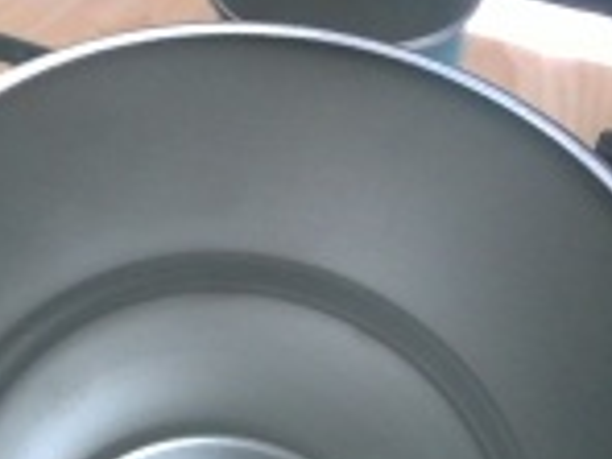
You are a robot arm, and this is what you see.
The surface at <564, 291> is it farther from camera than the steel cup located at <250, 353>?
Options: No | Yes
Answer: No
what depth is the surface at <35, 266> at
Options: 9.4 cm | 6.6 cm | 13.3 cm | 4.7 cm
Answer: 9.4 cm
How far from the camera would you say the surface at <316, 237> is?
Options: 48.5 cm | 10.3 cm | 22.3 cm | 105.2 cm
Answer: 10.3 cm
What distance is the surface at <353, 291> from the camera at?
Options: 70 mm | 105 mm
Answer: 105 mm
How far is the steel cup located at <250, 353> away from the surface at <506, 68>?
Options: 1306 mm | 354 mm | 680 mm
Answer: 354 mm
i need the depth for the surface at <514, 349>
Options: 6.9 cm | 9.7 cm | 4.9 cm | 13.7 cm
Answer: 9.7 cm
